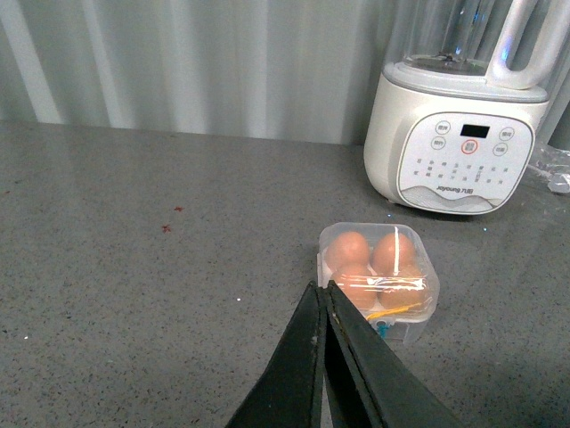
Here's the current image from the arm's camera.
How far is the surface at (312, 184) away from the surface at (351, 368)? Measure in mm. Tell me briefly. approx 508mm
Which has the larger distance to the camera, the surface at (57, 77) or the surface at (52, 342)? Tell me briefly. The surface at (57, 77) is the more distant one.
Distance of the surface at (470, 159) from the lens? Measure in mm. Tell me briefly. The camera is 425mm from the surface at (470, 159).
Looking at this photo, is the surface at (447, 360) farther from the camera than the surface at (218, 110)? No
